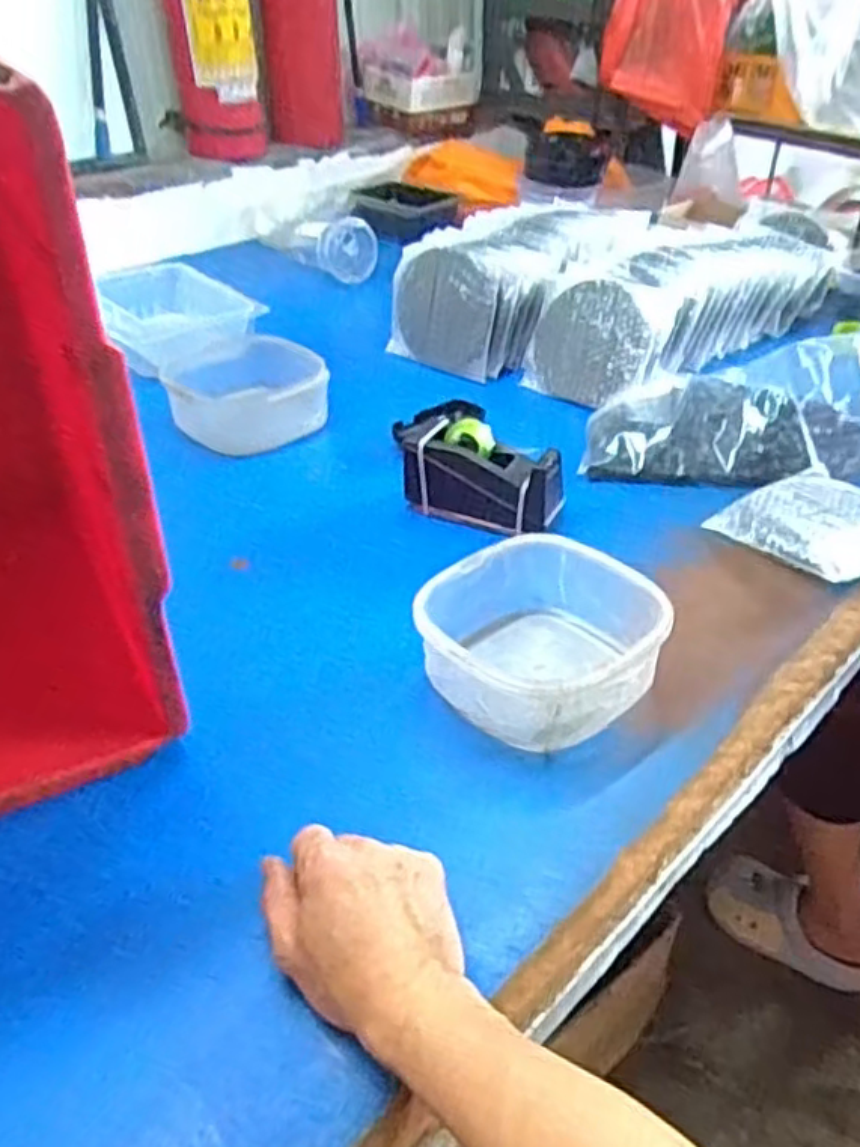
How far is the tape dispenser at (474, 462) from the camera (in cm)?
85.2
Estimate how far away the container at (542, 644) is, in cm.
67.7
